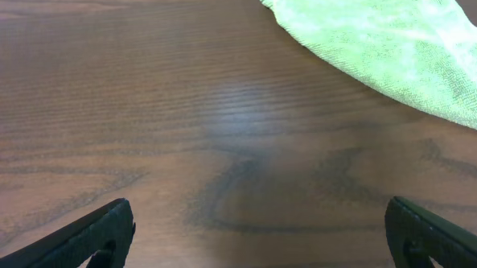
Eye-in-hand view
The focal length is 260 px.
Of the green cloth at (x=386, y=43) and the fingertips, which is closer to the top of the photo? the green cloth at (x=386, y=43)
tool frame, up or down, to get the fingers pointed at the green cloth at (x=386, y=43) up
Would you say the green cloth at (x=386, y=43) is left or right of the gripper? right
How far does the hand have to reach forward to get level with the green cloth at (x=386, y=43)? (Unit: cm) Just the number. 15.5
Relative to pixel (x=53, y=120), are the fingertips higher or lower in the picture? lower
